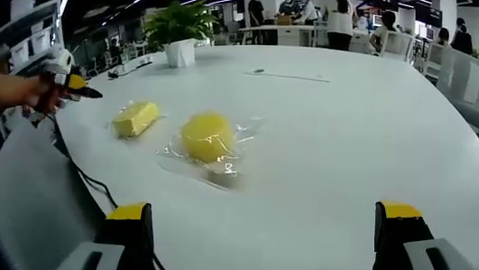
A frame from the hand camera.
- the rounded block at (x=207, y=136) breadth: 8 centimeters
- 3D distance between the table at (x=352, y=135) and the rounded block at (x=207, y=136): 24 centimeters
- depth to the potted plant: 72 centimeters
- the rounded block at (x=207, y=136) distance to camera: 26 centimeters
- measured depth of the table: 31 centimeters
